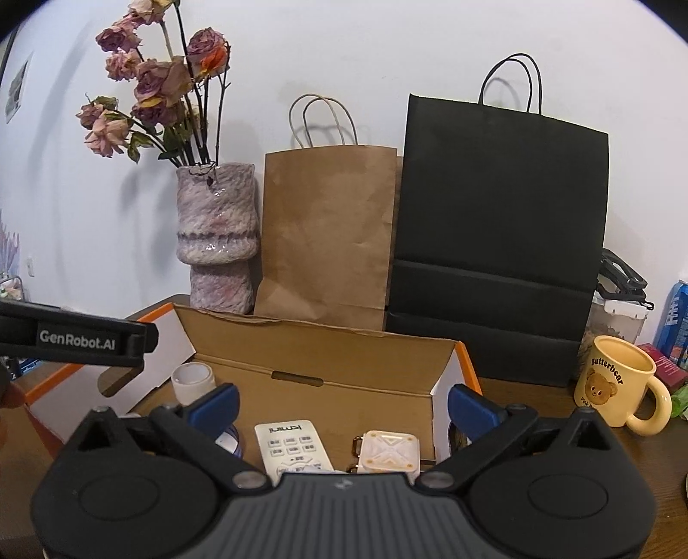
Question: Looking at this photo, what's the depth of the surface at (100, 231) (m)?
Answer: About 0.647 m

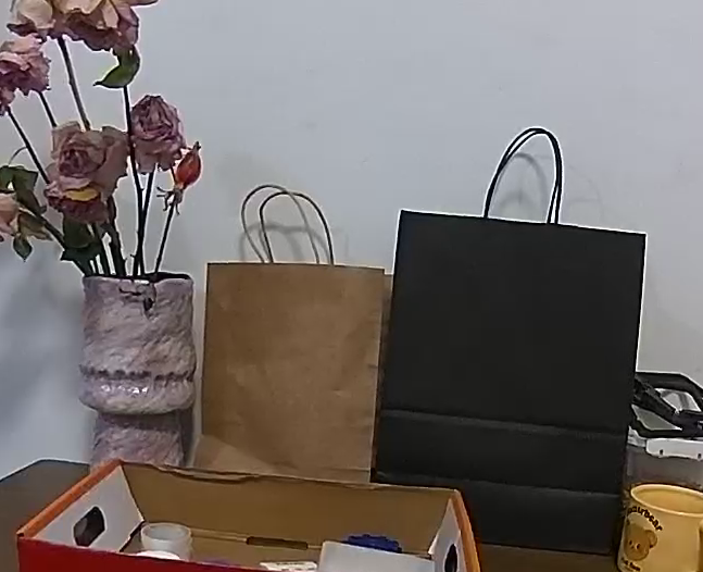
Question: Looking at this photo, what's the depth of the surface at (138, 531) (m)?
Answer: About 0.713 m

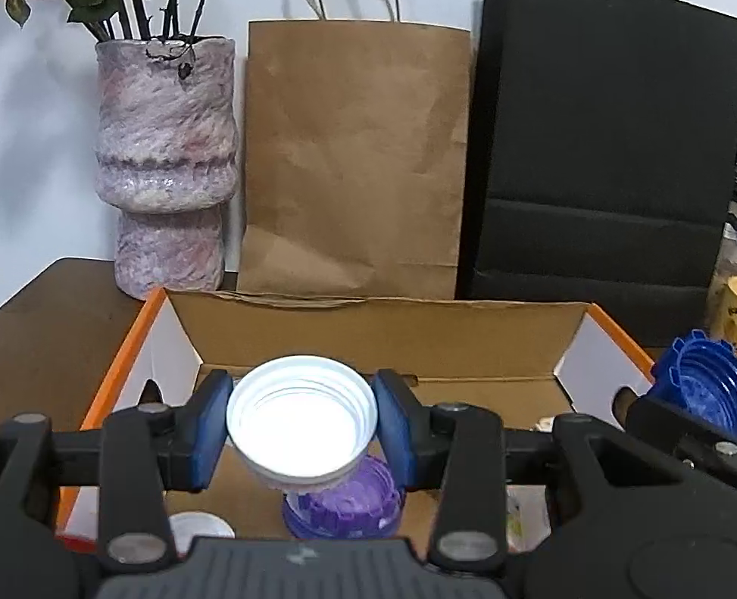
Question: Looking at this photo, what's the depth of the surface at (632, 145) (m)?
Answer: About 0.435 m

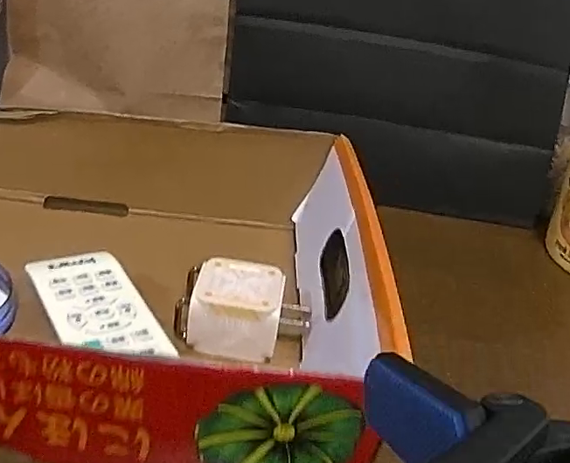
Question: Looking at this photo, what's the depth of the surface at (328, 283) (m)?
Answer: About 0.326 m

